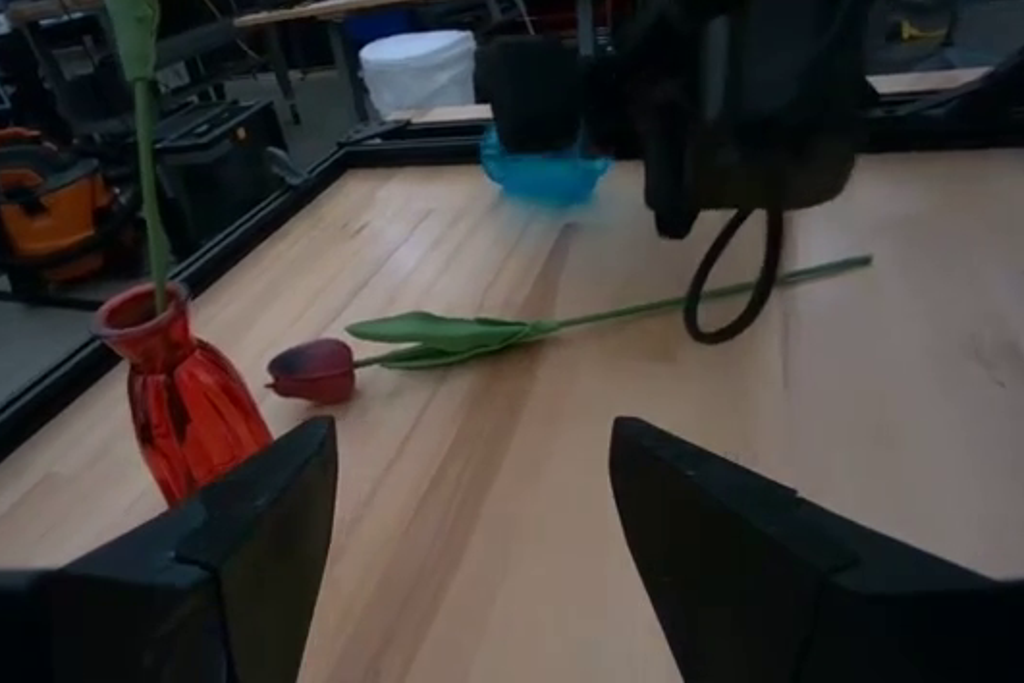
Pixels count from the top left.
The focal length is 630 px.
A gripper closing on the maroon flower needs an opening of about 4.3cm.
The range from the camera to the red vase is 24.1cm.
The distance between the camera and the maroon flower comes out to 32.0cm.
